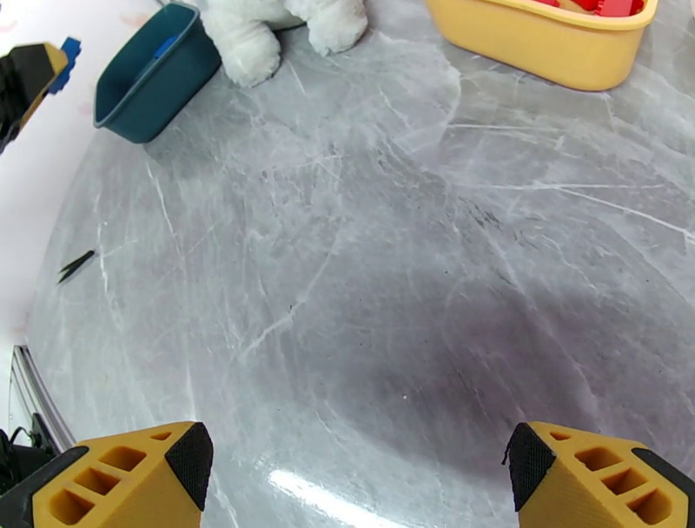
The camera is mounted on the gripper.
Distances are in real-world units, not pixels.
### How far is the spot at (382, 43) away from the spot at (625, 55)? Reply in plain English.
The Euclidean distance from the spot at (382, 43) to the spot at (625, 55) measures 17.4 centimetres.

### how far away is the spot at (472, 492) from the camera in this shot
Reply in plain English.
The distance from the camera to the spot at (472, 492) is 13.0 centimetres.

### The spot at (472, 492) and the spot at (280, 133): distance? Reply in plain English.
The estimated distance from the spot at (280, 133) to the spot at (472, 492) is 24.5 centimetres.

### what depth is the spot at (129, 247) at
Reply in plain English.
The spot at (129, 247) lies at roughly 28.0 centimetres from the camera.

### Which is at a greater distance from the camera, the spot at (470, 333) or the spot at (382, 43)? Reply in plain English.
Depth comparison of the spot at (470, 333) and the spot at (382, 43): the farther is the spot at (382, 43).

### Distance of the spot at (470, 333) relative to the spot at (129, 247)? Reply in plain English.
As the crow flies, the spot at (129, 247) to the spot at (470, 333) is 28.6 centimetres.

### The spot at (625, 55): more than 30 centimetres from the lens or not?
nope

